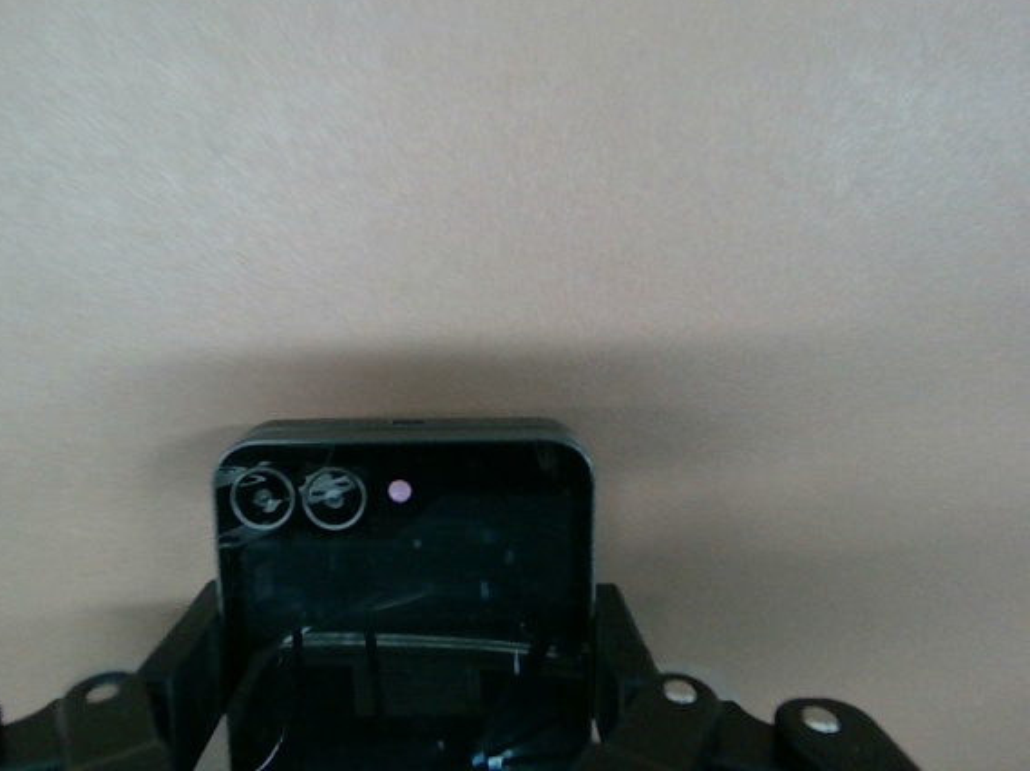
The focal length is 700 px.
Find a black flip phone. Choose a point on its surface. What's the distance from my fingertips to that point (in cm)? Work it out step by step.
Where the fingertips would meet: pixel (412, 609), depth ≈ 16.4 cm
Black flip phone: pixel (408, 585), depth ≈ 13.1 cm
Ahead = object depth - fingertip depth = 13.1 - 16.4 = -3.3 cm
Right of the fingertips ≈ 0.1 cm
Down from the fingertips ≈ -1.7 cm
Total distance = √(ahead² + right² + down²) = √((-3.3)² + 0.1² + (-1.7)²) = 3.7 cm
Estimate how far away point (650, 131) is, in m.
0.160
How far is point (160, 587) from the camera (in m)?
0.158
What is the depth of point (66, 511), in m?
0.153
